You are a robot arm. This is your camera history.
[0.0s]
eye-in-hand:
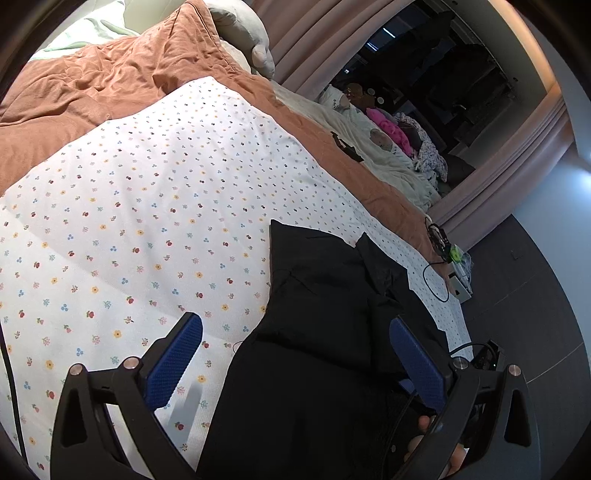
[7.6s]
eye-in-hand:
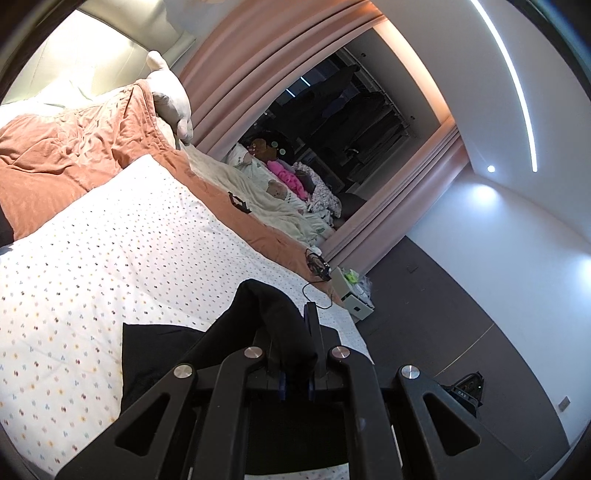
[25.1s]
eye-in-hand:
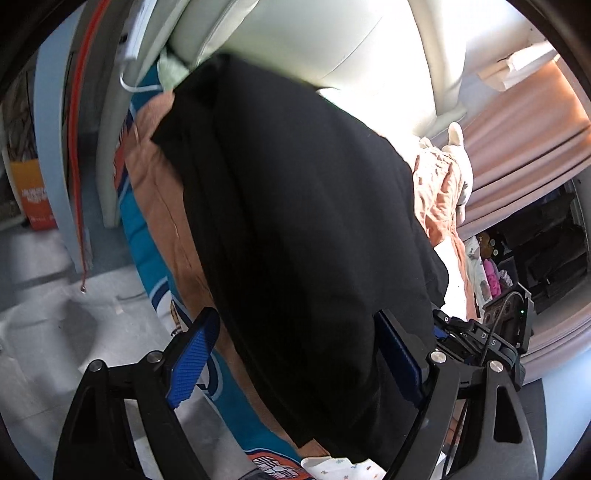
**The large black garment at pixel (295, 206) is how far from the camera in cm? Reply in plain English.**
Somewhere near 8.7 cm.

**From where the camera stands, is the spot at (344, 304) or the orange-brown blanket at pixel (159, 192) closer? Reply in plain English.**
The spot at (344, 304), I think.

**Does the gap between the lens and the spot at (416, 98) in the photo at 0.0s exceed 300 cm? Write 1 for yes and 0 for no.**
0

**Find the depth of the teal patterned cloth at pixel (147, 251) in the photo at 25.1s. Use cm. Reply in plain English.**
Around 23.3 cm.

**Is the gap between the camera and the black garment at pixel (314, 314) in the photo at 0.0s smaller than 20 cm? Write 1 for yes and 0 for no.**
0

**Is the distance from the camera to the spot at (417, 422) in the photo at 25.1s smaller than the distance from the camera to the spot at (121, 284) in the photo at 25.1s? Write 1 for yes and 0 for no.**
1

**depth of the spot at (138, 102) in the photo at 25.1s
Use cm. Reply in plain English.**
About 17.0 cm.

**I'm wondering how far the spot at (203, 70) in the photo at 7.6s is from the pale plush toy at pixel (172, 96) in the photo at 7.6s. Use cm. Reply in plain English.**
Approximately 70.5 cm.

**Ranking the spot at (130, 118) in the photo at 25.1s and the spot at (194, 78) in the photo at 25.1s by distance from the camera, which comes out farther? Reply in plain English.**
The spot at (130, 118) in the photo at 25.1s lies farther out.

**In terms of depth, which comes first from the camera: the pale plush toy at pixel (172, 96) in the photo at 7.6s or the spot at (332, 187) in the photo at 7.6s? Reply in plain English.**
Pretty sure it's the pale plush toy at pixel (172, 96) in the photo at 7.6s.

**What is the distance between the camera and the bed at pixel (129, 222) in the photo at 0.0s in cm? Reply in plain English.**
Its depth is about 20.4 cm.

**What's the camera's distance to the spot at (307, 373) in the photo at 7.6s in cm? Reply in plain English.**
Estimated at 7.3 cm.

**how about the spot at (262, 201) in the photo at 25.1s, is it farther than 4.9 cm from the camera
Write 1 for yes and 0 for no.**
1

